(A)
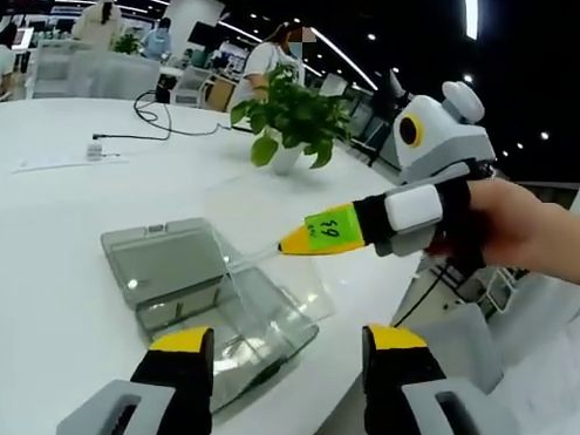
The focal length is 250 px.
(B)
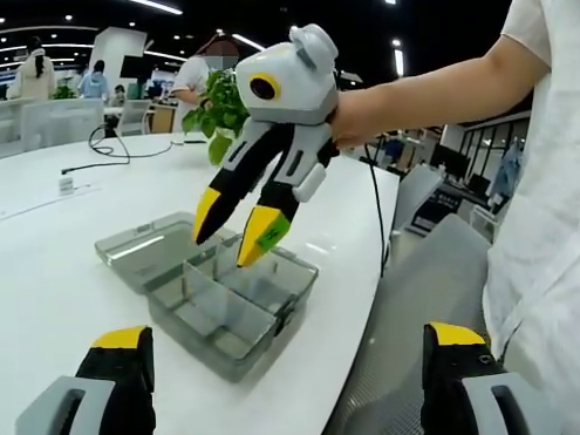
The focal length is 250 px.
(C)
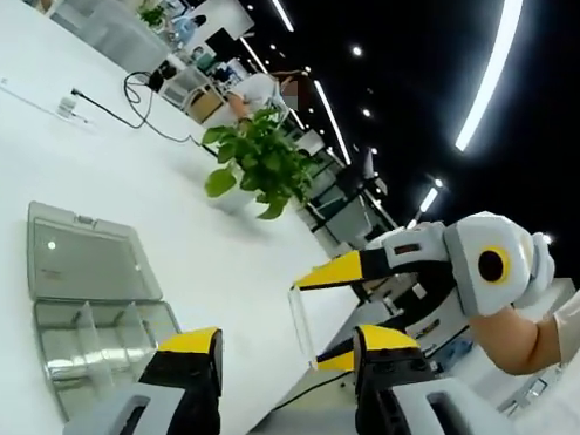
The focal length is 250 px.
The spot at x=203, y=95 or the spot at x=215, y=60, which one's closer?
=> The spot at x=215, y=60
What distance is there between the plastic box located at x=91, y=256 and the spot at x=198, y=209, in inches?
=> About 14.9 inches
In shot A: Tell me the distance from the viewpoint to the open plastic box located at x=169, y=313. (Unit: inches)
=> About 8.7 inches
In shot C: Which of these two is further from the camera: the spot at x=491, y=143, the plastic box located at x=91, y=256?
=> The spot at x=491, y=143
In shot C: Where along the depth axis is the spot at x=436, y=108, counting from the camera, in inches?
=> About 114.3 inches
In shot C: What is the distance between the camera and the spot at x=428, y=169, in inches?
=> About 159.3 inches
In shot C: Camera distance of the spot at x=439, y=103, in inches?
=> About 109.2 inches
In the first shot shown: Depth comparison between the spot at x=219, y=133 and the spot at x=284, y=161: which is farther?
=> The spot at x=219, y=133
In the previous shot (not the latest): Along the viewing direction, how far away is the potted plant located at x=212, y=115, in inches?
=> About 26.0 inches
